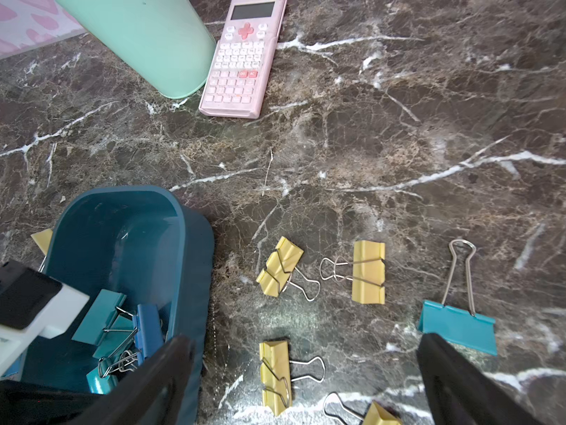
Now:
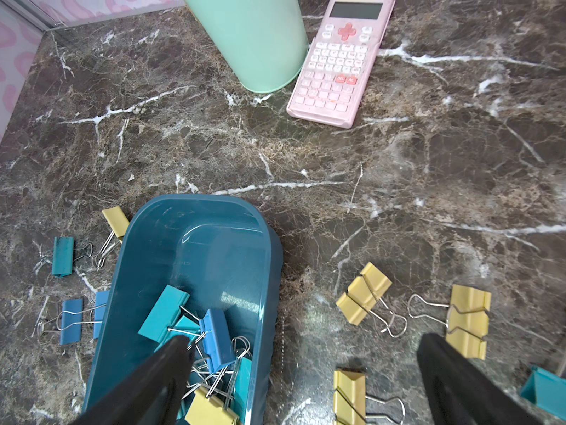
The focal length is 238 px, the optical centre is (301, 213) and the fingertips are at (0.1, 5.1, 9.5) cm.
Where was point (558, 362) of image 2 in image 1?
[444, 292]
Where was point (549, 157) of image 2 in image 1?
[423, 116]
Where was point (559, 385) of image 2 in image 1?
[443, 312]
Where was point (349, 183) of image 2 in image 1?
[262, 168]
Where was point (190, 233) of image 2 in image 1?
[119, 236]
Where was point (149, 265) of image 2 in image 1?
[81, 274]
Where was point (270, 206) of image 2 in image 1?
[193, 202]
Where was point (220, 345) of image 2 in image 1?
[148, 337]
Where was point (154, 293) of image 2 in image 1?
[90, 300]
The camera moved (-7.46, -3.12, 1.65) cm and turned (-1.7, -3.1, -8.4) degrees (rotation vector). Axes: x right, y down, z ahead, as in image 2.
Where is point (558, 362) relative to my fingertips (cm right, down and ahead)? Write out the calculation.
Same point in image 1: (444, 292)
Lens distortion: small
Corrected for the turn = (444, 292) rotated by (1.7, 3.1, 8.4) degrees = (447, 308)
Disparity in x = 447 - 558 = -111 px
Pixels from centre = 447 - 301 = 146 px
Depth = (focal length × move right - pixels from centre × move ahead) / disparity = (238 × (-7.46) - 146 × 1.65) / (-111) = (-1775.48 - 240.9) / (-111) = -2016.38 / (-111) = 18.2 cm
Right of the camera ≈ 19.7 cm
Down from the camera ≈ 10.6 cm
Offset = (right, down, depth) - fingertips = (19.7, 10.6, 18.2) - (0.1, 5.1, 9.5) = (19.6, 5.5, 8.7) cm
Would closing now pinch that exact spot? no
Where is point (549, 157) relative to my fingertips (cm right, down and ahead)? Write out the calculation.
Same point in image 1: (423, 116)
Lens distortion: small
Corrected for the turn = (423, 116) rotated by (1.7, 3.1, 8.4) degrees = (455, 125)
Disparity in x = 455 - 549 = -94 px
Pixels from centre = 455 - 301 = 154 px
Depth = (focal length × move right - pixels from centre × move ahead) / disparity = (238 × (-7.46) - 154 × 1.65) / (-94) = (-1775.48 - 254.1) / (-94) = -2029.58 / (-94) = 21.6 cm
Right of the camera ≈ 22.6 cm
Down from the camera ≈ -4.8 cm
Offset = (right, down, depth) - fingertips = (22.6, -4.8, 21.6) - (0.1, 5.1, 9.5) = (22.5, -9.9, 12.1) cm
Would closing now pinch that exact spot? no
